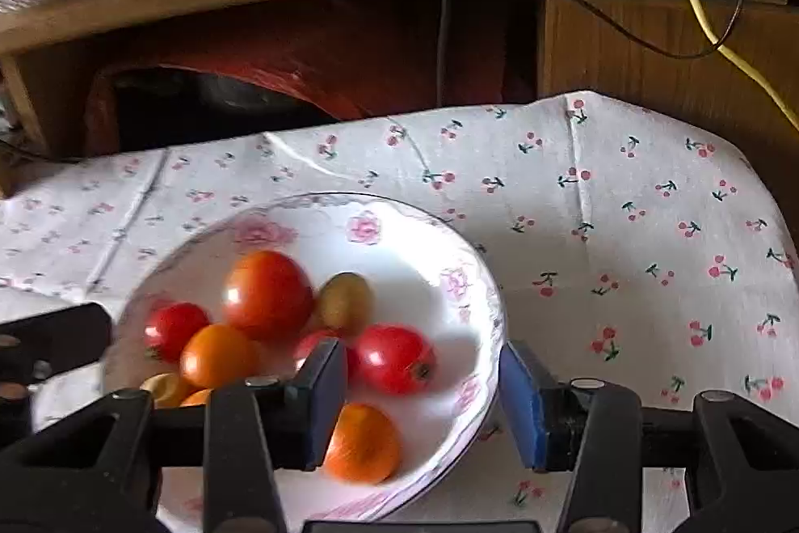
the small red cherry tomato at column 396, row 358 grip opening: 3.2 centimeters
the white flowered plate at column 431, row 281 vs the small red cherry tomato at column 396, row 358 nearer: the small red cherry tomato
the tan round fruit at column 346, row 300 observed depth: 26.4 centimeters
